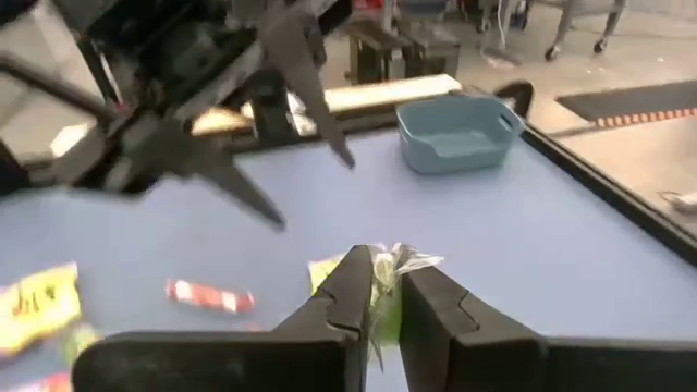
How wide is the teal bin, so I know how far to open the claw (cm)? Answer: 16 centimeters
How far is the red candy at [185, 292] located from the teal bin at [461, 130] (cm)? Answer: 42 centimeters
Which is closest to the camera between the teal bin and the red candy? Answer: the red candy
